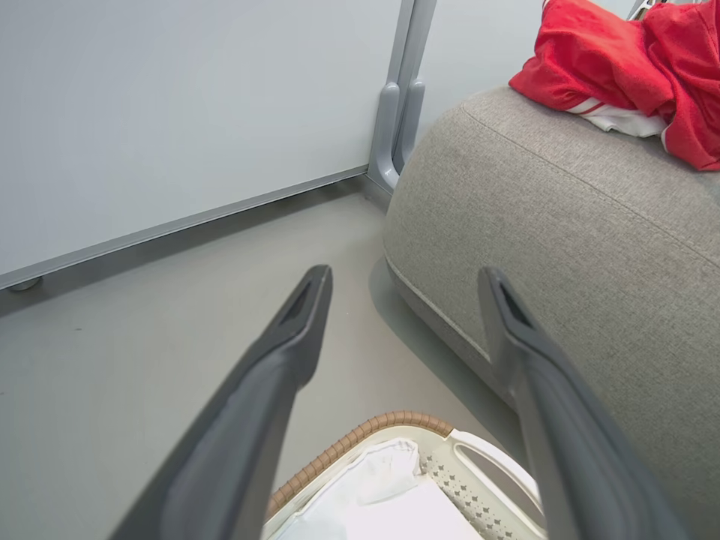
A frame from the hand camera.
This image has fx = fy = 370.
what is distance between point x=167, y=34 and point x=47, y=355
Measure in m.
about 0.394 m
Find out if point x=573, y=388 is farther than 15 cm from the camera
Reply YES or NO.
NO
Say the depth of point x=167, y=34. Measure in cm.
about 38.0 cm
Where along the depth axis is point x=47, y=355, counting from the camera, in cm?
about 45.4 cm
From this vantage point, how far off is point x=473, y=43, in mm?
about 688 mm
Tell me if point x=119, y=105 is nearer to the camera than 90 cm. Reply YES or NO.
YES
